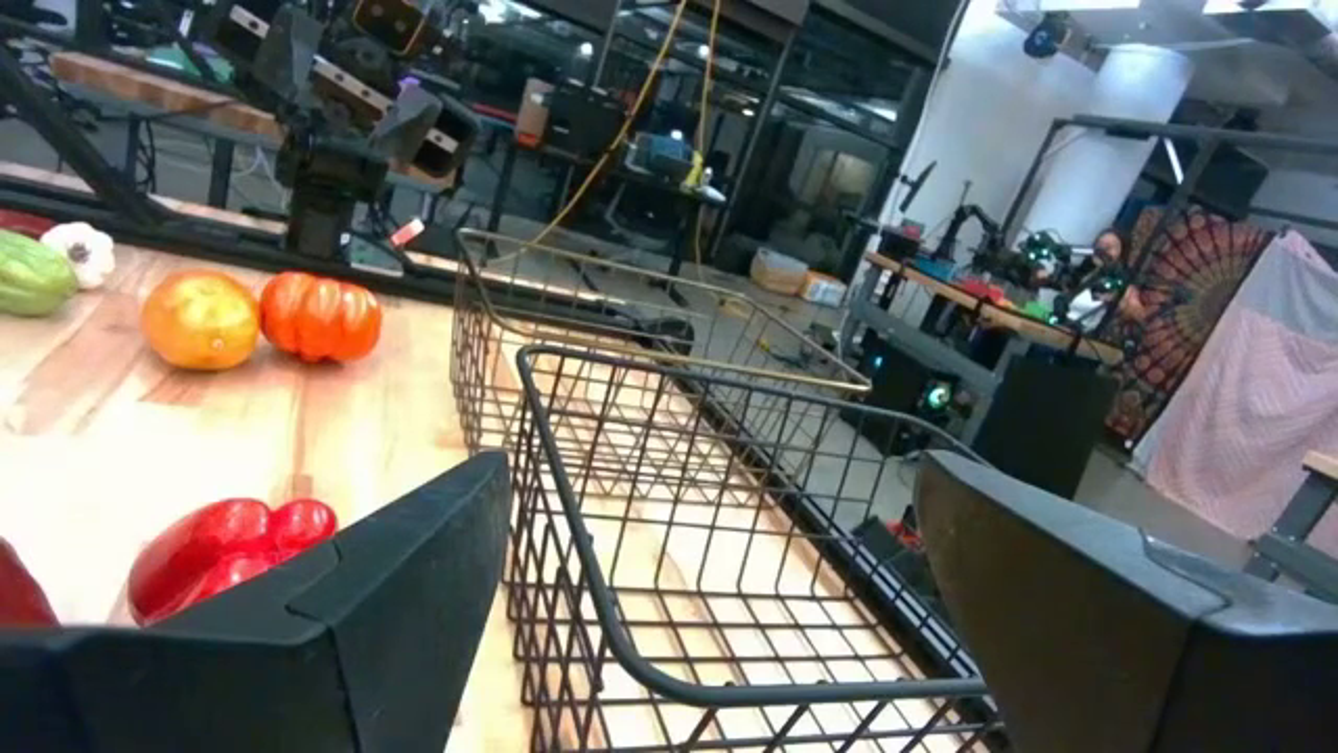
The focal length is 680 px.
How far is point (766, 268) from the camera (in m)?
5.337
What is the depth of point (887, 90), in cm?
519.9
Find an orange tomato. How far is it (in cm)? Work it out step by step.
Pixel: (201, 312)
Edges: (199, 270), (199, 369)
Apparent span = 369 - 270 = 99 px
Physical span ≈ 6.6 cm
Distance from the camera = focal length · physical span / apparent span = 680 · 6.6 / 99 = 45.3 cm
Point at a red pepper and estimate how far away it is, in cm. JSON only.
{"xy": [235, 536], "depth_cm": 22.7}
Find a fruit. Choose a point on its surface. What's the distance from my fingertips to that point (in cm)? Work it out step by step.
Where the fingertips would meet: pixel (732, 488), depth ≈ 10.9 cm
Fruit: pixel (38, 283), depth ≈ 43.3 cm
Ahead = object depth - fingertip depth = 43.3 - 10.9 = 32.4 cm
Right of the fingertips ≈ -41.3 cm
Down from the fingertips ≈ -7.5 cm
Distance = √(ahead² + right² + down²) = √(32.4² + (-41.3)² + (-7.5)²) = 53.0 cm
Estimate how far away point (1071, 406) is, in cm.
320.3
